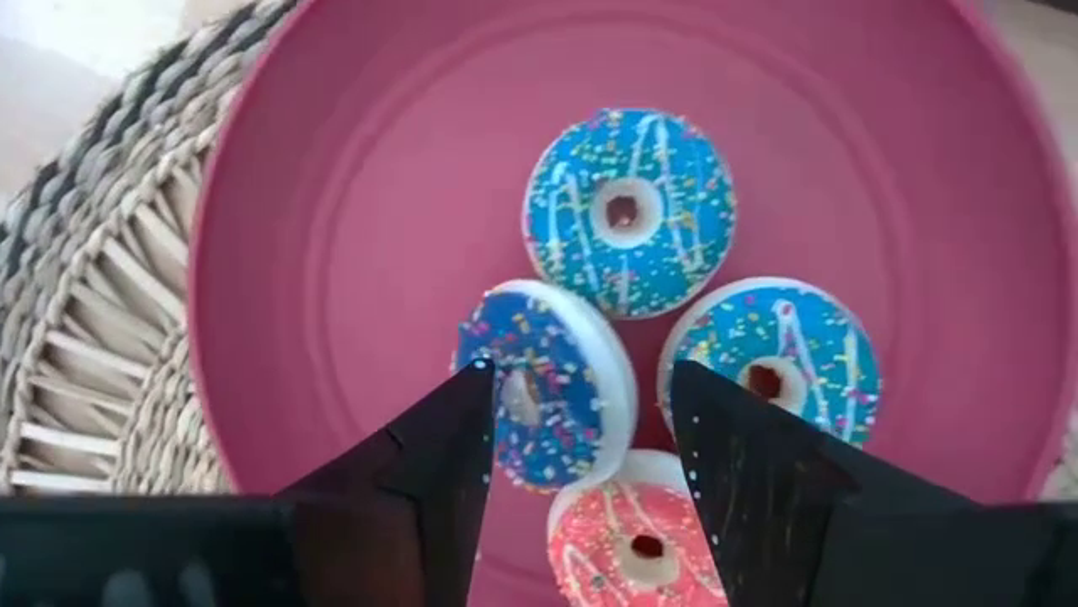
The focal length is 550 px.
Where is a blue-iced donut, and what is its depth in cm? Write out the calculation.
Position in the image: (630, 193)
Edge pixels: (542, 159), (721, 259)
Span in the image = √((721 - 542)² + (259 - 159)²) = 205 px
True span ≈ 4.6 cm
Distance from the camera = focal length × true span / span in the image = 550 × 4.6 / 205 = 12.3 cm
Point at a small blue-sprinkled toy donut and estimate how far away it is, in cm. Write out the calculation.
Position in the image: (536, 329)
Edge pixels: (500, 285), (598, 481)
Span in the image = √((598 - 500)² + (481 - 285)²) = 219 px
True span ≈ 4.6 cm
Distance from the camera = focal length × true span / span in the image = 550 × 4.6 / 219 = 11.6 cm
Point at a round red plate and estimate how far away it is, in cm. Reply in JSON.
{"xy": [854, 100], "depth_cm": 11.6}
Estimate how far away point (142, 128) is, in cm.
16.3
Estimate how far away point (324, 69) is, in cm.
13.3
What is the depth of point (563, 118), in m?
0.13
